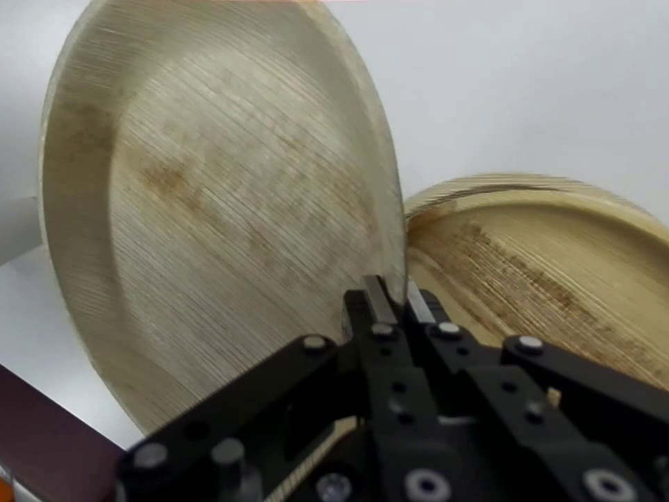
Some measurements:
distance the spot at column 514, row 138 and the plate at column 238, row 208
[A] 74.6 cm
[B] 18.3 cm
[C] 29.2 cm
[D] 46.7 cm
B
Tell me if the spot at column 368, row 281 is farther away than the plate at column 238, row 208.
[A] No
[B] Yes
A
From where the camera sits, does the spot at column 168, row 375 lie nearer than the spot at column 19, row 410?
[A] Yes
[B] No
A
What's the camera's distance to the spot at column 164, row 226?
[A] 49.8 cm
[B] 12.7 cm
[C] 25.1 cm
C
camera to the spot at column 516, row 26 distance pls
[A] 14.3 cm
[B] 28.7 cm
B
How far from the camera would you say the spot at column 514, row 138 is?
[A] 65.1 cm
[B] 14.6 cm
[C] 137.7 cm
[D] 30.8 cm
D
